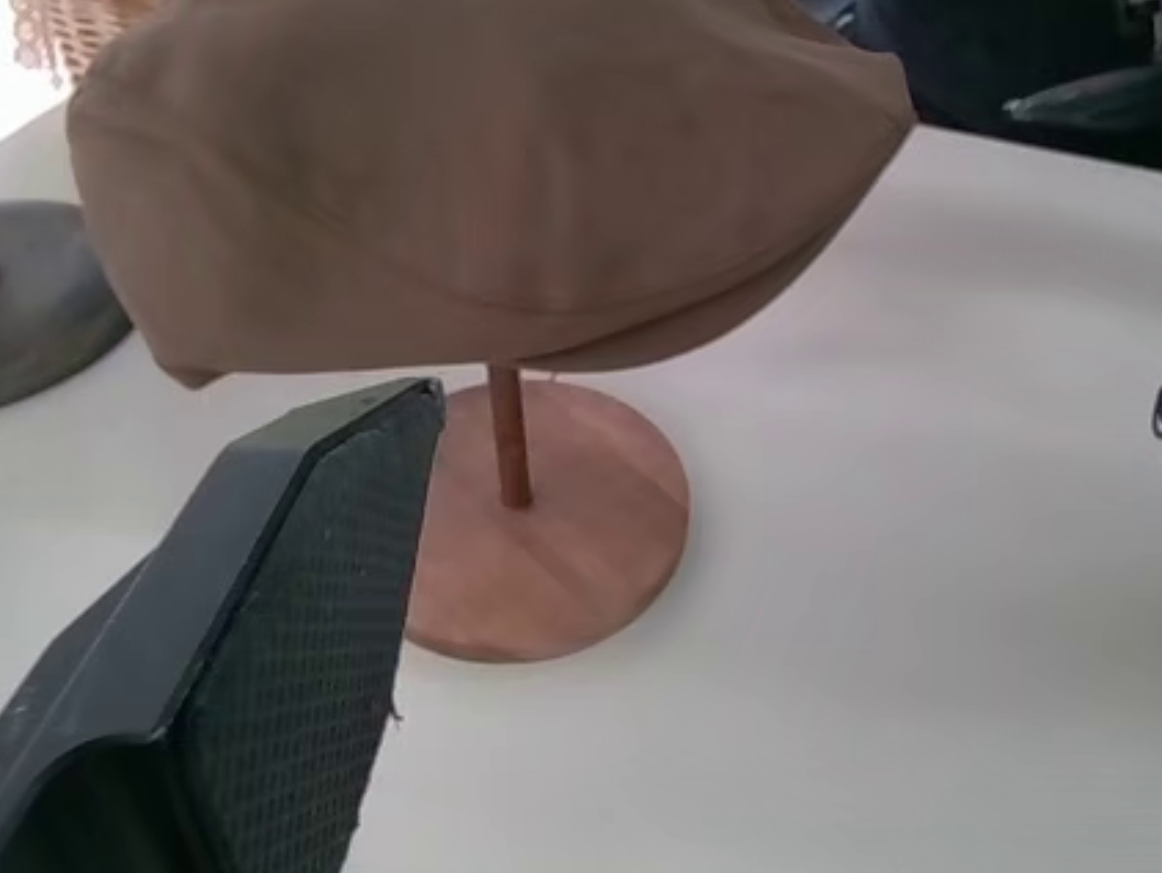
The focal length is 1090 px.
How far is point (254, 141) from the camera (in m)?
0.26
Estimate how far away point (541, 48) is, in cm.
27.0
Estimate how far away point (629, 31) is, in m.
0.28
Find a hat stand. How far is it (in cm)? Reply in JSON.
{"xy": [557, 502], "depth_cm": 43.6}
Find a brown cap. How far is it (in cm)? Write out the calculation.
Location: (466, 111)
Edges: (69, 133), (906, 100)
Size in pixels = √((906 - 69)² + (133 - 100)²) = 838 px
True size ≈ 21.9 cm
Distance from the camera = focal length × true size / size in pixels = 1090 × 21.9 / 838 = 28.5 cm
